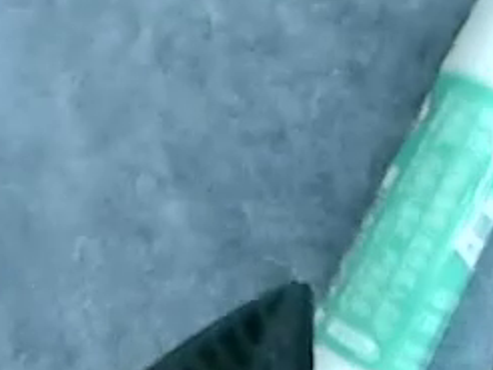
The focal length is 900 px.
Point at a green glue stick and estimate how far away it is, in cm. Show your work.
Pixel: (455, 181)
Edges: (383, 178), (490, 232)
Apparent size = √((490 - 383)² + (232 - 178)²) = 120 px
Real size ≈ 1.9 cm
Depth = focal length · real size / apparent size = 900 · 1.9 / 120 = 14.2 cm
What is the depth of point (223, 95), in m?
0.164
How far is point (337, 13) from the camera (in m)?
0.165
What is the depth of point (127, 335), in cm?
15.8
